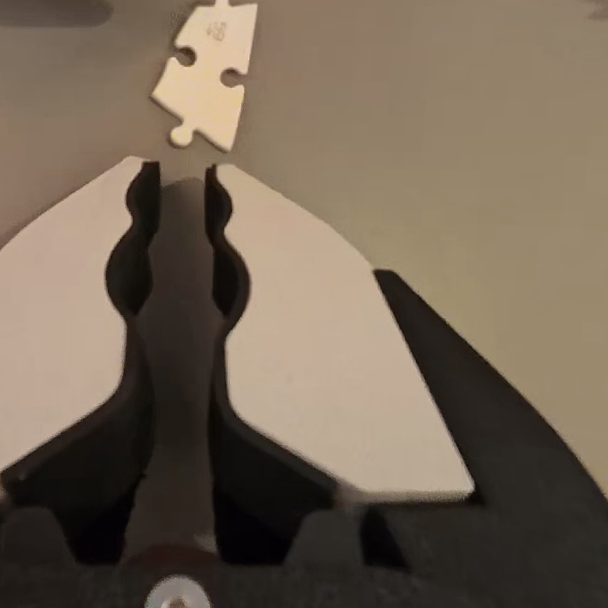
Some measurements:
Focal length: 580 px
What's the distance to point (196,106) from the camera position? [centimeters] Maybe 14.5 centimeters.
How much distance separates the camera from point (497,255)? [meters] About 0.174 meters.
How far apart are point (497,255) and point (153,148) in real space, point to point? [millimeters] Estimated: 100 millimeters.
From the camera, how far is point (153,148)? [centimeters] Its depth is about 14.2 centimeters.
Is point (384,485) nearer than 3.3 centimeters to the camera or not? Nope.
